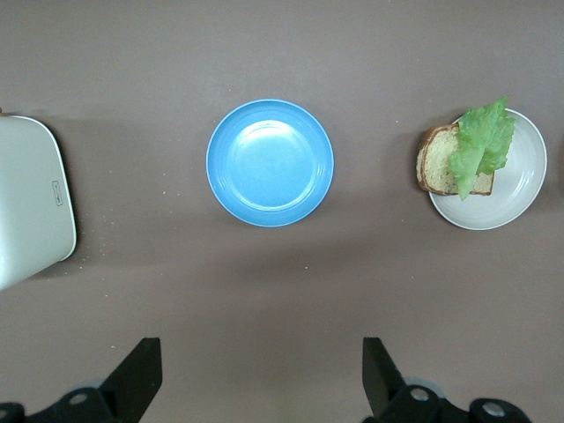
Would the cream toaster be on the right or left hand side of a person looking over the camera's shoulder?
(A) right
(B) left
(B)
A person stands in front of the camera, facing it. Which of their hands, left or right, is nearer to the cream toaster?
(A) right
(B) left
(A)
